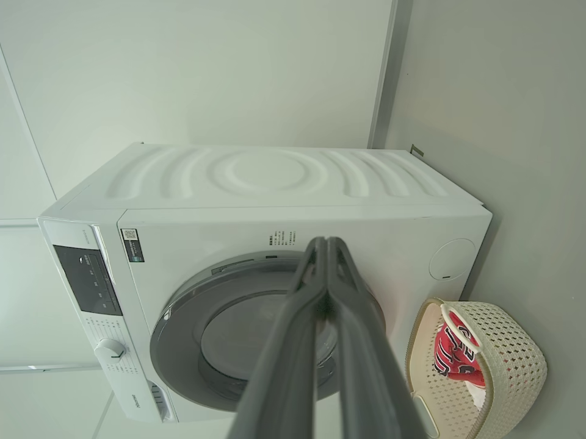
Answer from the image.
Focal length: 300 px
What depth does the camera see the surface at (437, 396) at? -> 55 centimetres
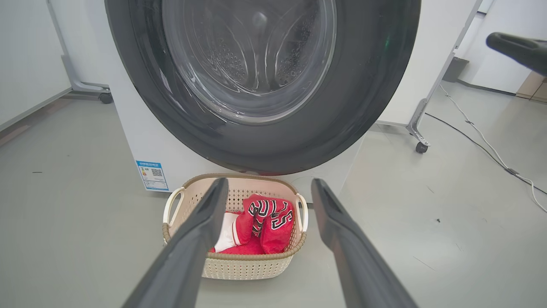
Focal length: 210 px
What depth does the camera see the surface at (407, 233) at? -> 57 centimetres
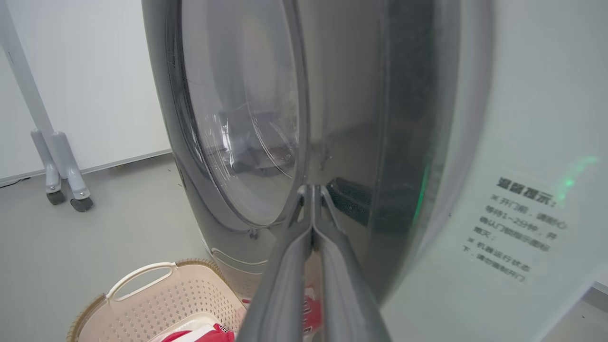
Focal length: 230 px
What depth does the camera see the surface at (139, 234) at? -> 66 centimetres
